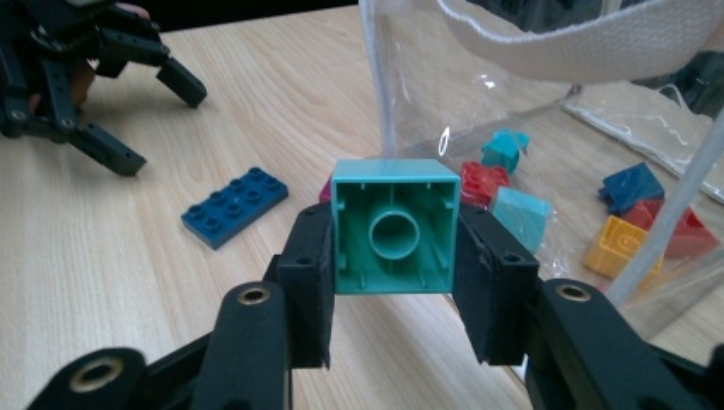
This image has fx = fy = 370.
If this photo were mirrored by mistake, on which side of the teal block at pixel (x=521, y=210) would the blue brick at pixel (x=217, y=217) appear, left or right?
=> Right
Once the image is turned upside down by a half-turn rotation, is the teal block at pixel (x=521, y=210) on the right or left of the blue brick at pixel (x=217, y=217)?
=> Left
